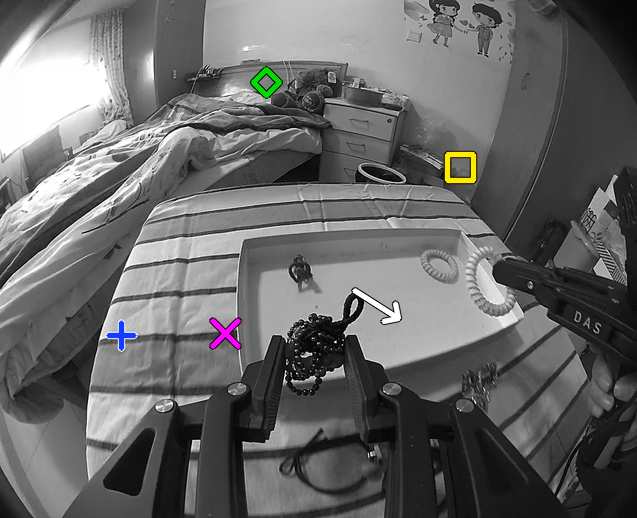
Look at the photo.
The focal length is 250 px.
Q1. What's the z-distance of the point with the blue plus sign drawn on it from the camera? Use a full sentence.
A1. The point with the blue plus sign drawn on it is at a depth of 18 centimeters.

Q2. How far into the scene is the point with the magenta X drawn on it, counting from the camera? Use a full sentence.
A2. From the lens, the point with the magenta X drawn on it is about 20 centimeters away.

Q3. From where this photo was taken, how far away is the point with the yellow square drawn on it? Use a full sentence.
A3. Seen from the camera, the point with the yellow square drawn on it lies at a depth of 133 centimeters.

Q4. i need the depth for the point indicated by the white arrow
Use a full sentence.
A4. Seen from the camera, the point indicated by the white arrow lies at a depth of 22 centimeters.

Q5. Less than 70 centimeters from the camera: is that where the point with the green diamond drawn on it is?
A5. No

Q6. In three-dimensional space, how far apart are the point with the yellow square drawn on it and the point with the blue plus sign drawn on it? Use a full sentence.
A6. The estimated distance from the point with the blue plus sign drawn on it to the point with the yellow square drawn on it is 183 centimeters.

